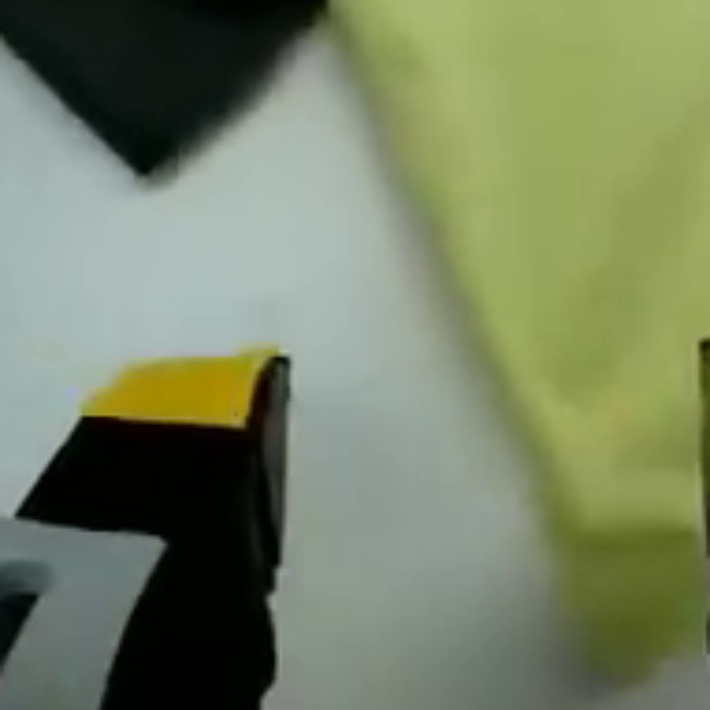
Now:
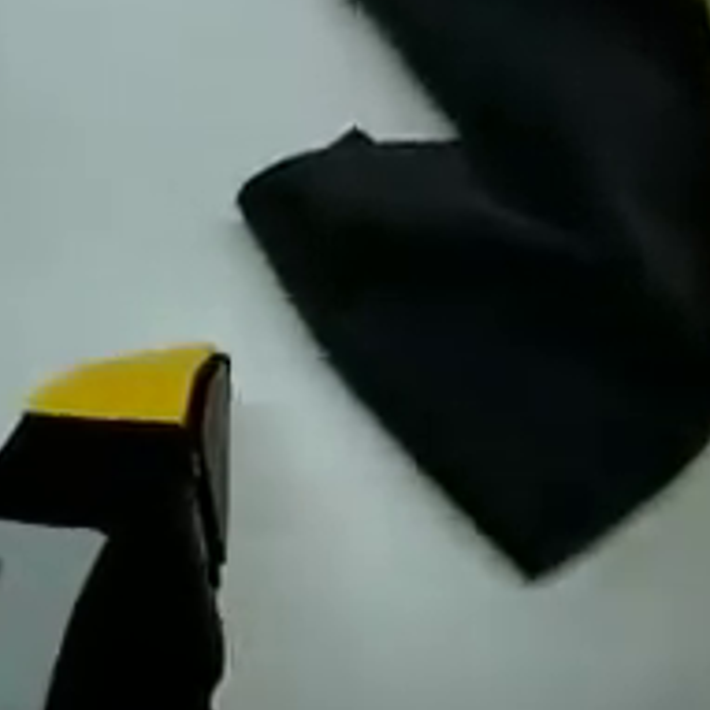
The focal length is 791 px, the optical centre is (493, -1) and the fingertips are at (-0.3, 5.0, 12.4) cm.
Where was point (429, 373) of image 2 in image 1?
[67, 29]
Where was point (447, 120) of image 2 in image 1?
out of view
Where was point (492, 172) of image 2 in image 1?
out of view
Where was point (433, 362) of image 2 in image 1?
[69, 20]
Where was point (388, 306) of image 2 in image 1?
out of view
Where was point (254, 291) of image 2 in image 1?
out of view
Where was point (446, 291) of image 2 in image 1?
out of view
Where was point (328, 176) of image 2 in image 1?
out of view
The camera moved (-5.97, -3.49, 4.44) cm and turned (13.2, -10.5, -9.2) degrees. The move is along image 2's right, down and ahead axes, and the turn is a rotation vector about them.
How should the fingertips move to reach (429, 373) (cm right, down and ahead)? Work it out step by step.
Same point in image 1: (67, 29)
Lens distortion: too large to triangulate
Depth ~ 13.1 cm
Right of the camera ~ -1.2 cm
Down from the camera ~ 6.7 cm
Offset = (right, down, depth) - fingertips = (-1.2, 6.7, 13.1) - (-0.3, 5.0, 12.4) = (-0.9, 1.7, 0.7) cm
Between the fingers? maybe
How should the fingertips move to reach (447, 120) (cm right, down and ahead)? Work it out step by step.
Same point in image 1: out of view, so can't triangulate
Depth ~ 17.8 cm
Right of the camera = (x - centre x) * depth / focal length = (447 - 493) * 17.8 / 791 = -1.0 cm
Down from the camera = (y - centre y) * depth / focal length = (120 - (-1)) * 17.8 / 791 = 2.7 cm
Offset = (right, down, depth) - fingertips = (-1.0, 2.7, 17.8) - (-0.3, 5.0, 12.4) = (-0.7, -2.3, 5.4) cm
Between the fingers? no
